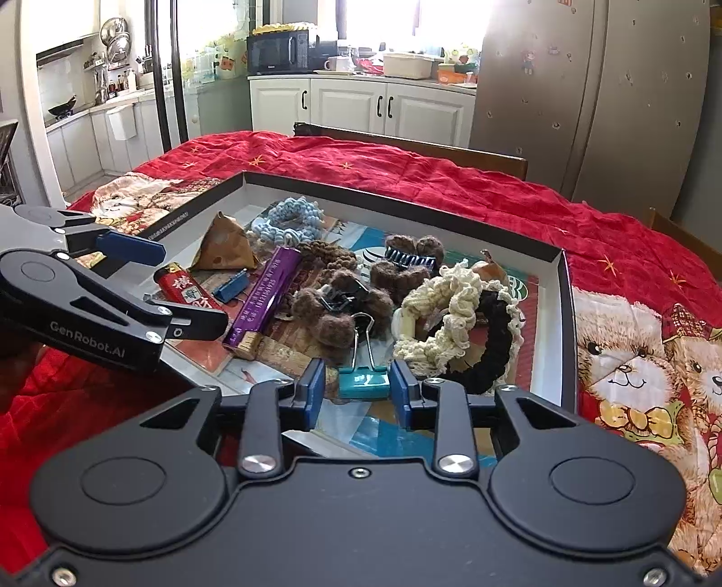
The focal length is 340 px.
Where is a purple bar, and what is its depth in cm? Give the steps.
Location: (266, 292)
Edges: (250, 292), (276, 306)
Size in the image = √((276 - 250)² + (306 - 292)²) = 30 px
Real size ≈ 1.9 cm
Distance from the camera = focal length · real size / size in the image = 340 · 1.9 / 30 = 21.5 cm
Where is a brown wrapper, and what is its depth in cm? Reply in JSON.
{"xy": [224, 247], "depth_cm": 24.2}
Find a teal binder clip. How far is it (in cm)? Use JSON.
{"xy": [357, 382], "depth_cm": 17.0}
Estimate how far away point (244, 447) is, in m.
0.06
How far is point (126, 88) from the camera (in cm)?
243.8
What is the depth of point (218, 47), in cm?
156.3
